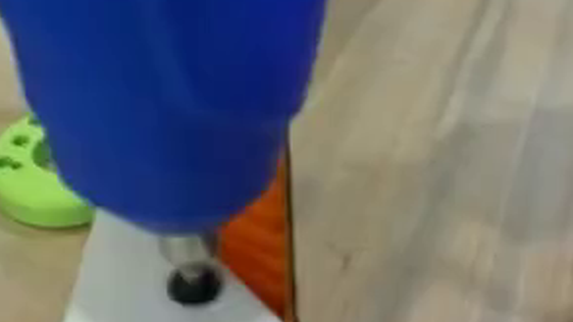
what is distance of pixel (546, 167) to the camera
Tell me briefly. Looking through the camera, pixel (546, 167) is about 45.0 centimetres away.
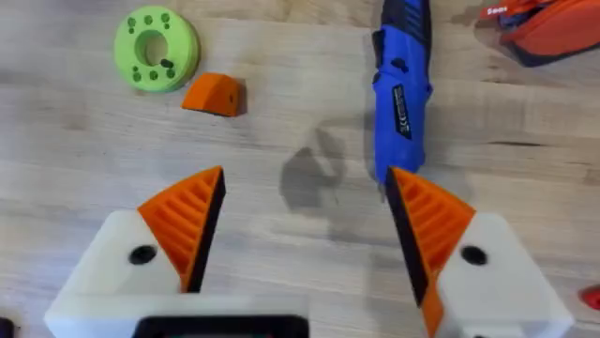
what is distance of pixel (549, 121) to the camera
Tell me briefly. Looking through the camera, pixel (549, 121) is about 33.8 centimetres away.
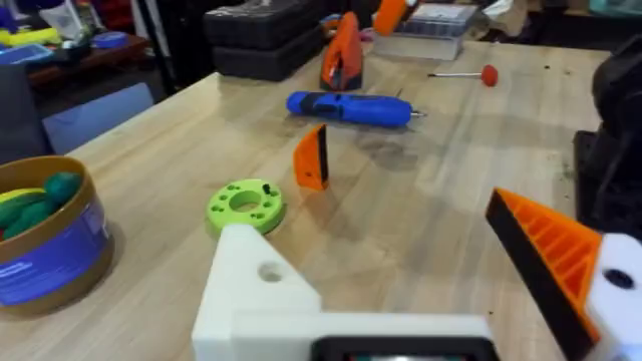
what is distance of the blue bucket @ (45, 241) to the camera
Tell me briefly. Looking through the camera, the blue bucket @ (45, 241) is about 30.2 centimetres away.
